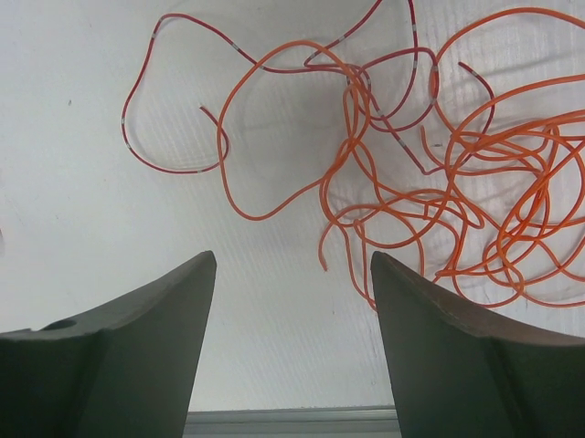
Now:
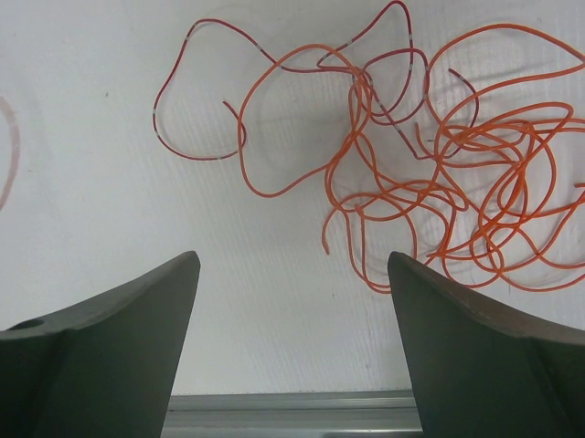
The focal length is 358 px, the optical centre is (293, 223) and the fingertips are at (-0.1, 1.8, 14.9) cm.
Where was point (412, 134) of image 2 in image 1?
[418, 140]
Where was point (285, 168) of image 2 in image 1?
[274, 181]
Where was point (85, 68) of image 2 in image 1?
[42, 73]
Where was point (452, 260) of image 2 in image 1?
[464, 275]
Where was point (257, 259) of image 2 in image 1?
[249, 276]
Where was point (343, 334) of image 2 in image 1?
[345, 351]
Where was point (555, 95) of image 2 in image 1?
[583, 89]
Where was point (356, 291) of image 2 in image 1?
[357, 308]
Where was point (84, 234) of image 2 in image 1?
[62, 255]
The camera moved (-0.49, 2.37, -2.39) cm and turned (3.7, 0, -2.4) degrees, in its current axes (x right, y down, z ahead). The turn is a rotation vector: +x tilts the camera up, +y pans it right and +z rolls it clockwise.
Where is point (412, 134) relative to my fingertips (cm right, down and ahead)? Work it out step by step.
In image 1: (418, 140)
Lens distortion: small
Without the rotation = (418, 140) rotated by (-3.7, 0, 2.4) degrees = (419, 169)
Parallax in y = 169 − 134 = 35 px
Pixels from centre = 169 − 223 = -54 px
Depth = (focal length × move down − pixels from centre × move ahead) / parallax = (358 × 2.37 − (-54) × (-2.39)) / 35 = (848.46 − 129.06) / 35 = 719.4 / 35 = 20.6 cm
Right of the camera = (x − centre x) × depth / focal length = (412 − 293) × 20.6 / 358 = 6.8 cm
Down from the camera = (y − centre y) × depth / focal length = (134 − 223) × 20.6 / 358 = -5.1 cm
Offset = (right, down, depth) − fingertips = (6.8, -5.1, 20.6) − (-0.1, 1.8, 14.9) = (6.9, -6.9, 5.7) cm
Between the fingers? no
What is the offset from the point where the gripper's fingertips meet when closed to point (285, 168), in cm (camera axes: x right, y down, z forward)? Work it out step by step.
In image 1: (274, 181)
Lens distortion: small
Without the rotation = (274, 181) rotated by (-3.7, 0, 2.4) degrees = (275, 204)
Parallax in y = 204 − 168 = 36 px
Pixels from centre = 204 − 223 = -19 px
Depth = (focal length × move down − pixels from centre × move ahead) / parallax = (358 × 2.37 − (-19) × (-2.39)) / 36 = (848.46 − 45.41) / 36 = 803.05 / 36 = 22.3 cm
Right of the camera = (x − centre x) × depth / focal length = (285 − 293) × 22.3 / 358 = -0.5 cm
Down from the camera = (y − centre y) × depth / focal length = (168 − 223) × 22.3 / 358 = -3.4 cm
Offset = (right, down, depth) − fingertips = (-0.5, -3.4, 22.3) − (-0.1, 1.8, 14.9) = (-0.4, -5.2, 7.4) cm
Between the fingers? no
